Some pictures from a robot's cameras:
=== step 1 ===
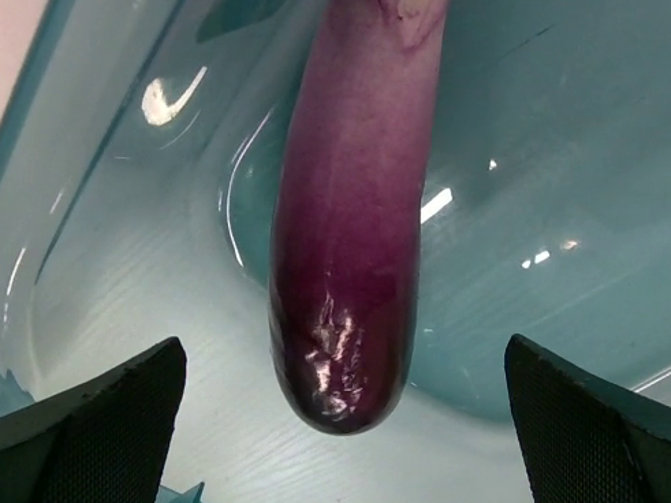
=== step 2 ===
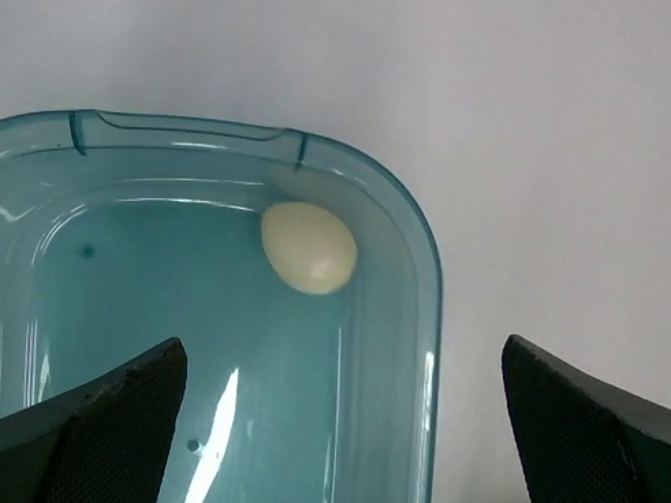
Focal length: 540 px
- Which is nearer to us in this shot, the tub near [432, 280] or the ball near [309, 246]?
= ball
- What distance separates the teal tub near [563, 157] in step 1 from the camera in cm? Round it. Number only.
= 17
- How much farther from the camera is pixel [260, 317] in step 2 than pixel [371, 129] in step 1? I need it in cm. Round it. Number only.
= 21
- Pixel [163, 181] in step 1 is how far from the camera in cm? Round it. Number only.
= 18
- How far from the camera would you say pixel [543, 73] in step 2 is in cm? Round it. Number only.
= 37
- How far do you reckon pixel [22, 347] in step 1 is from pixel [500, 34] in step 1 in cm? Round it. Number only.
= 22
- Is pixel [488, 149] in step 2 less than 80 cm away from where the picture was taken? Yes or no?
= yes
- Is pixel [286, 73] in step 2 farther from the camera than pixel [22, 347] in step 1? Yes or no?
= yes
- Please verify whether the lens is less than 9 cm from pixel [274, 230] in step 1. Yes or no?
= no
